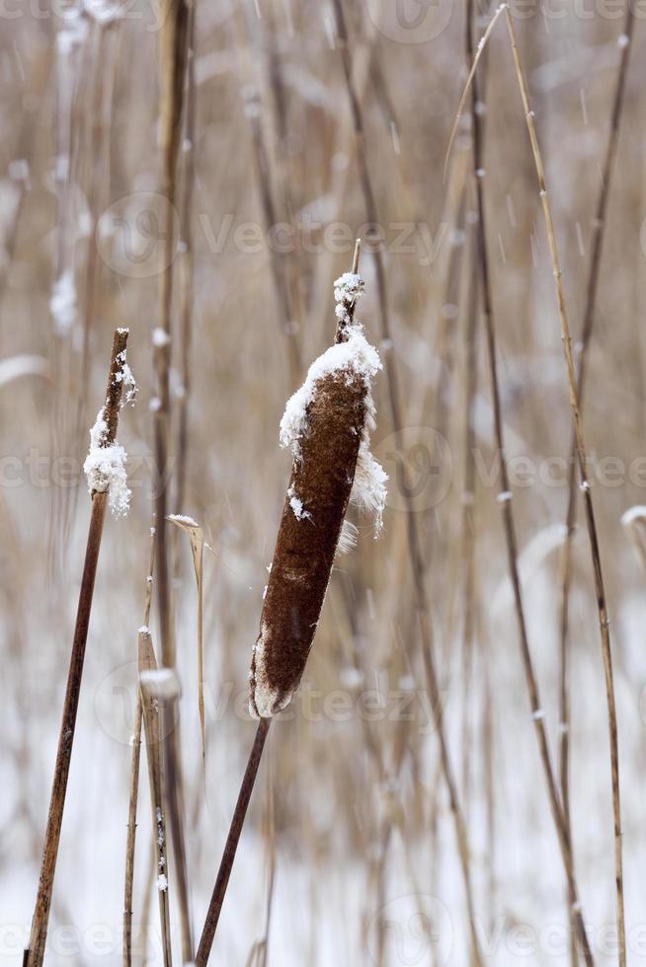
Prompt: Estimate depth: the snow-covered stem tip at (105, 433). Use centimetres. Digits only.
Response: 42.7

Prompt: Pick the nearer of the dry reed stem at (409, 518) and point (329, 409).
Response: point (329, 409)

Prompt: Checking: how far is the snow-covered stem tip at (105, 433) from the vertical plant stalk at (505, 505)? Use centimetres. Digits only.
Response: 31.3

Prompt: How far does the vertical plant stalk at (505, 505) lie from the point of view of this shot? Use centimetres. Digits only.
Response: 68.2

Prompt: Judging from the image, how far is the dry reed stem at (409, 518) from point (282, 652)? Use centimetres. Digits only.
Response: 33.8

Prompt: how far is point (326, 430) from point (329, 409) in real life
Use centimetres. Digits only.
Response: 0.7

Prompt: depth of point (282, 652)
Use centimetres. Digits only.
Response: 40.6

